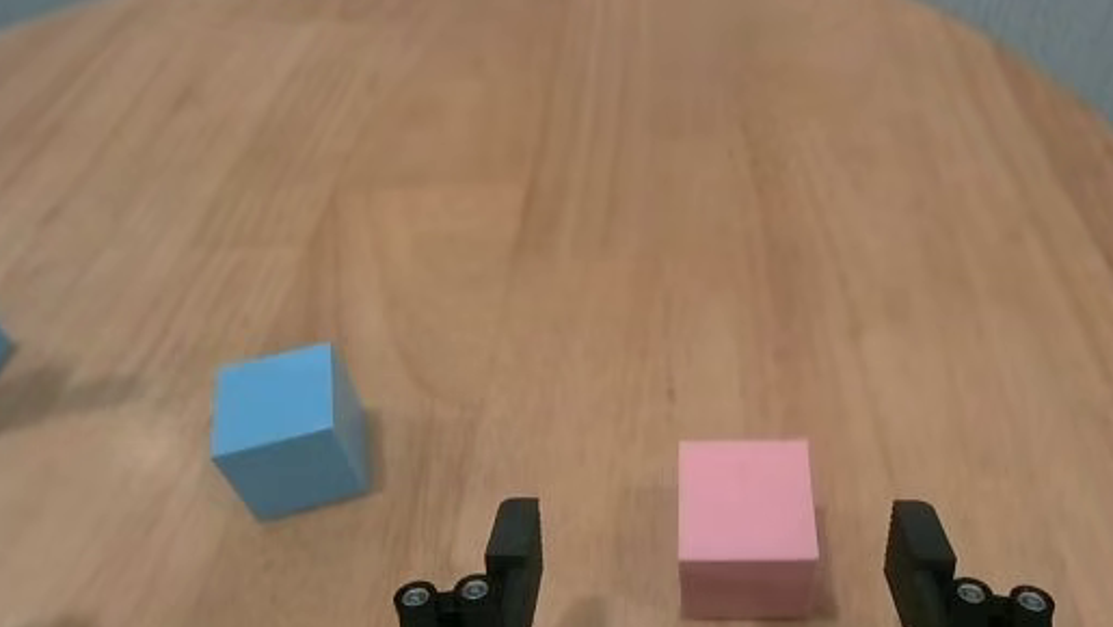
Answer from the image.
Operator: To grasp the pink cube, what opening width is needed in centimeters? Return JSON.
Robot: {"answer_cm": 2.9}
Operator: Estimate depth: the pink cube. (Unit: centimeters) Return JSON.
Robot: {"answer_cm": 18.4}
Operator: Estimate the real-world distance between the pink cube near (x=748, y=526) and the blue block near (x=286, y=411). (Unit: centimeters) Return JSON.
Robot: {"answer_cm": 11.9}
